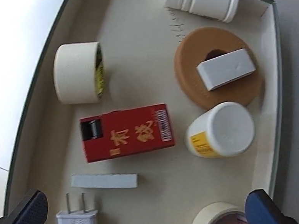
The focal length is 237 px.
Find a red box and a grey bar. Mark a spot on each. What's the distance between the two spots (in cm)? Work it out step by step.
Red box: at (127, 132), depth ≈ 16.7 cm
Grey bar: at (104, 181), depth ≈ 16.1 cm
Offset across the image ≈ 3.8 cm
Depth offset = 16.7 − 16.1 = 0.6 cm
Total distance = √(offset across the image² + depth offset²) = √(3.8² + 0.6²) = 3.8 cm
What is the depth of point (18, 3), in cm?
77.2
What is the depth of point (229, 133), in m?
0.136
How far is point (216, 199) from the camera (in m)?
0.189
